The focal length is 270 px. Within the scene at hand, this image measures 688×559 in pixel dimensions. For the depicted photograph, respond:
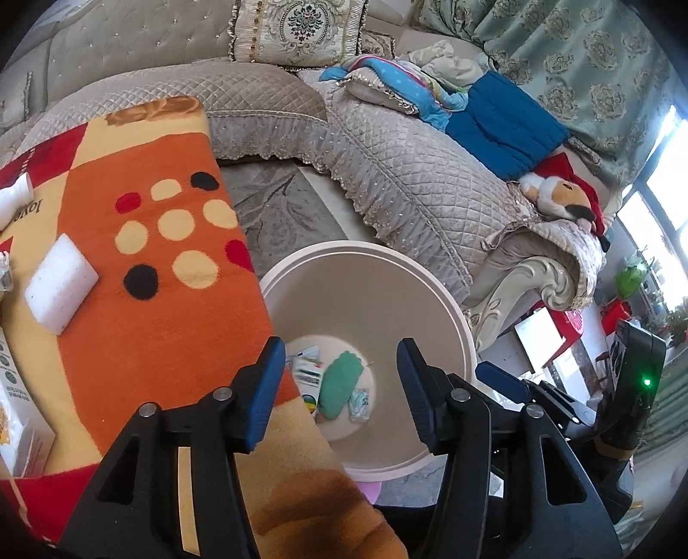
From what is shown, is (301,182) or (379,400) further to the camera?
(301,182)

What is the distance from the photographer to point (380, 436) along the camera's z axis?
0.332 metres

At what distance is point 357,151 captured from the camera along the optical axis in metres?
0.843

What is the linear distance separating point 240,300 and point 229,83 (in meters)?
0.943

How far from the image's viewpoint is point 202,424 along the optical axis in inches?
2.44

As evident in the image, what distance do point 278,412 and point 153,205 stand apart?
0.196m

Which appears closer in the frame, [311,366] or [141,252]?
[141,252]

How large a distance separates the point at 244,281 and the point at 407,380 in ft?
0.416

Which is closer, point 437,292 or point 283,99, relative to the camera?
point 437,292

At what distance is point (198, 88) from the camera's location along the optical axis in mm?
632

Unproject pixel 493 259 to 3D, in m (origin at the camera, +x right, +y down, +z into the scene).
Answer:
(0.361, -0.050, 0.550)

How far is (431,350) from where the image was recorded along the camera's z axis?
34.0 centimetres

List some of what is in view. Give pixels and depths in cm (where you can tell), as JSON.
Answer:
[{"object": "plush toy", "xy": [563, 194]}, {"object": "white sponge", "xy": [60, 284]}, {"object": "green cloth", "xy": [342, 385], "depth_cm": 44.3}, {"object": "pale pink round bin", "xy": [447, 310], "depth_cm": 31.4}, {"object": "orange spotted blanket", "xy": [129, 241], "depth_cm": 15.8}, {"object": "quilted beige sofa", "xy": [409, 172], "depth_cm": 68.2}]

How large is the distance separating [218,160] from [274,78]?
0.416 meters

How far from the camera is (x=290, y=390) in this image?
0.484ft

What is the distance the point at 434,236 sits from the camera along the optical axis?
2.083ft

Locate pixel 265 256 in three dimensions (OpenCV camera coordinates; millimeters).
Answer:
(-235, -77, 805)

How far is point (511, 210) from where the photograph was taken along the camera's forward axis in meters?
0.632
